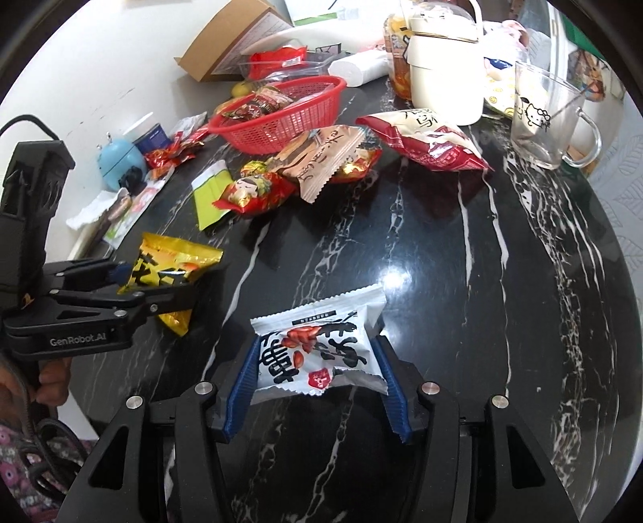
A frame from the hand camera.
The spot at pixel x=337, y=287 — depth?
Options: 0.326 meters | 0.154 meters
0.154 meters
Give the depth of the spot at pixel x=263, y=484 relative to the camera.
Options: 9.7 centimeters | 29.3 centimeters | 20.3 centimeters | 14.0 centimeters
9.7 centimeters
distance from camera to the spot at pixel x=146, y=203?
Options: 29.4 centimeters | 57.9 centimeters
29.4 centimeters
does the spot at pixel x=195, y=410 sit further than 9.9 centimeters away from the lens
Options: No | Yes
No
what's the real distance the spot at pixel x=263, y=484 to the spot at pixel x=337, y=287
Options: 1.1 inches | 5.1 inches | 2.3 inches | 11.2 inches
5.1 inches
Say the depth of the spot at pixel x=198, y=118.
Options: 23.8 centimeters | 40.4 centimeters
40.4 centimeters
